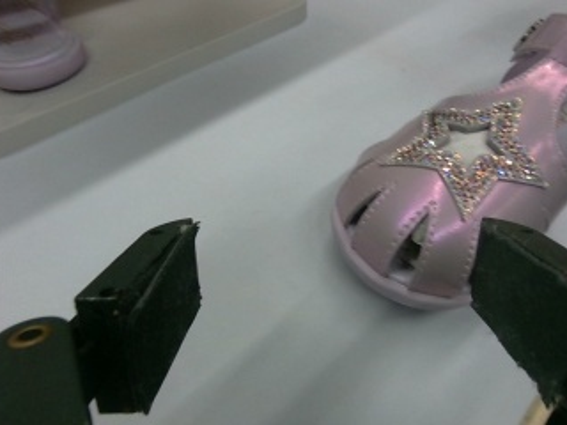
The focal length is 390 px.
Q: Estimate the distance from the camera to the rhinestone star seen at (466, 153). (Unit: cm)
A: 12.4 cm
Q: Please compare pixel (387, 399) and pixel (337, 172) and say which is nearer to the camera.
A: Pixel (387, 399)
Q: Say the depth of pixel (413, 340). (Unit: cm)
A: 13.1 cm
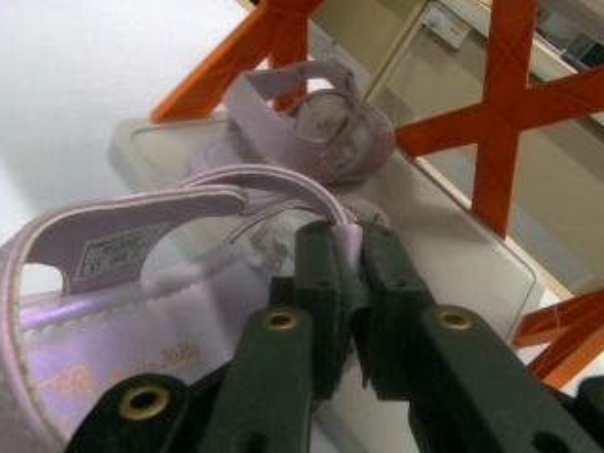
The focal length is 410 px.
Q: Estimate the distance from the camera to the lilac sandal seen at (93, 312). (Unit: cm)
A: 13.8 cm
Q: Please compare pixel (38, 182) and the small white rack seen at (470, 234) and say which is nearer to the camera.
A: Pixel (38, 182)
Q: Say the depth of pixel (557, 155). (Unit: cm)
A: 138.0 cm
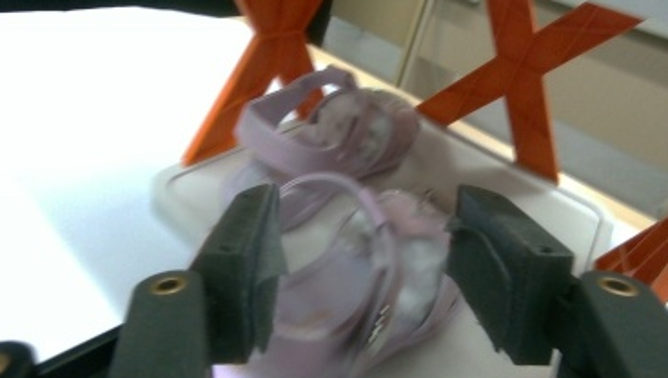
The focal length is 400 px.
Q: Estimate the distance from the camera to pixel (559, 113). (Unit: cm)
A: 144.6 cm
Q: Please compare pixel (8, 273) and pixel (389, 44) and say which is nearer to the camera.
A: Pixel (8, 273)
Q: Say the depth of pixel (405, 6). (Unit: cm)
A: 158.3 cm
